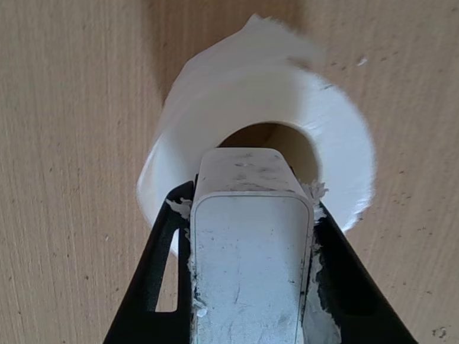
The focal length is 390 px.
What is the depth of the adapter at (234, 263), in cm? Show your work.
Actual span ~ 3.3 cm
Endpoints: (190, 262), (309, 265)
Span in the image = sqrt((309 - 190)**2 + (265 - 262)**2) = 119 px
Distance from the camera = focal length * actual span / span in the image = 390 * 3.3 / 119 = 10.8 cm
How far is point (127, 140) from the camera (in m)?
0.245
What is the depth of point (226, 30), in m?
0.216
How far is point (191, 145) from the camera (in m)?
0.145
